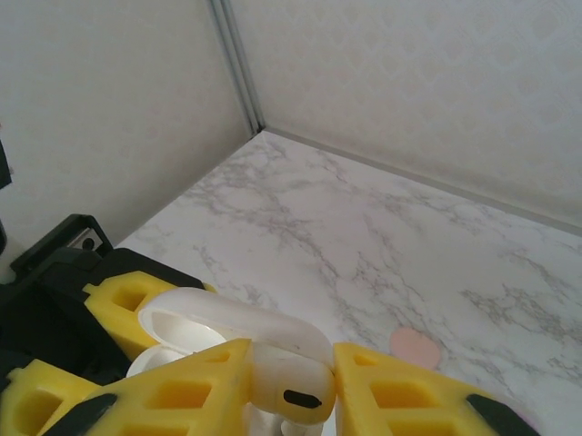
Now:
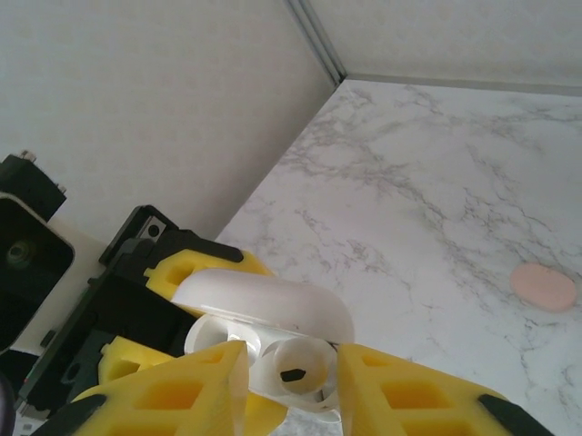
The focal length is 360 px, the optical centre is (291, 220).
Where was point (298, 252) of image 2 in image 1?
hidden
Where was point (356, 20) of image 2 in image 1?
[284, 81]
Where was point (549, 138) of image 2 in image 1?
[427, 221]
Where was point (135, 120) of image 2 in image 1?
[27, 111]
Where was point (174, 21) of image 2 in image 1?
[102, 24]
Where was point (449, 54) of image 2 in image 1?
[358, 133]
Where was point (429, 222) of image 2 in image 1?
[324, 278]
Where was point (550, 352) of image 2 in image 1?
hidden
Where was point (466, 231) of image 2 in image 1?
[355, 291]
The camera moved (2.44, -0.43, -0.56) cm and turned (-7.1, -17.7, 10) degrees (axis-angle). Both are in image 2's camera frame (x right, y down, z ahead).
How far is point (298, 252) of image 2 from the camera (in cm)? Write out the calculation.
Same point in image 1: hidden, so can't triangulate
Depth ≈ 60.9 cm
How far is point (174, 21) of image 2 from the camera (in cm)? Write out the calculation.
Same point in image 1: (102, 24)
Lens distortion: small
With the camera's turn undone = (102, 24) rotated by (7.1, 17.7, -10) degrees = (187, 16)
Shift in x = 187 − 174 = 13 px
Pixels from centre = 187 − 291 = -104 px
Depth = (focal length × move right − pixels from centre × move ahead) / shift = (360 × 2.44 − (-104) × (-0.56)) / 13 = (878.4 − 58.24) / 13 = 820.16 / 13 = 63.1 cm
